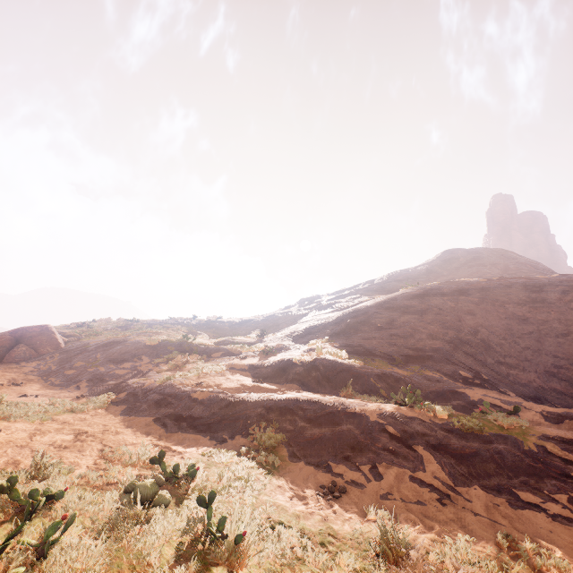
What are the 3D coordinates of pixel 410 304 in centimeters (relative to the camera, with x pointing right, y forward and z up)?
(699, 1614, -103)

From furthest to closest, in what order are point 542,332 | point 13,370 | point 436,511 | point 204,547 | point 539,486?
point 13,370, point 542,332, point 539,486, point 436,511, point 204,547

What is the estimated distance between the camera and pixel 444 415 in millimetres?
6469

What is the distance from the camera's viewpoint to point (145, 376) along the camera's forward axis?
12.4 meters

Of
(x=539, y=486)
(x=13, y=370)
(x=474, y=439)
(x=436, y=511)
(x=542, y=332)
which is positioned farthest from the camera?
(x=13, y=370)

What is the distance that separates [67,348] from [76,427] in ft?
45.6

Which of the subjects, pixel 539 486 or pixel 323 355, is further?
pixel 323 355

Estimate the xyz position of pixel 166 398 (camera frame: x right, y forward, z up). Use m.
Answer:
(-3.81, 9.06, -3.55)

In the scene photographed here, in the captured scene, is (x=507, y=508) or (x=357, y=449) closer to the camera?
(x=507, y=508)

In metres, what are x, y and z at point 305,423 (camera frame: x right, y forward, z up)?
(0.46, 6.86, -3.27)

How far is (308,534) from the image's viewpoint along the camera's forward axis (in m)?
3.79

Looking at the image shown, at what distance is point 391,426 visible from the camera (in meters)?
6.32

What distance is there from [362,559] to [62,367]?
16810mm

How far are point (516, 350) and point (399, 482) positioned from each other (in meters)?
11.2

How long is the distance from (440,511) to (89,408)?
9891 millimetres

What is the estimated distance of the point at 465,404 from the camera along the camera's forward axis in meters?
8.51

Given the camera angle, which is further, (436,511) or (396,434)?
(396,434)

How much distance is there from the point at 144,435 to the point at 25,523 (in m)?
4.89

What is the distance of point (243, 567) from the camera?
113 inches

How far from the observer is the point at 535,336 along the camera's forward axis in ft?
42.9

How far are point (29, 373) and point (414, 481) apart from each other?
17.4 meters

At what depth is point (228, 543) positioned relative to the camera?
122 inches

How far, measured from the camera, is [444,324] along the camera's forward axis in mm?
14000
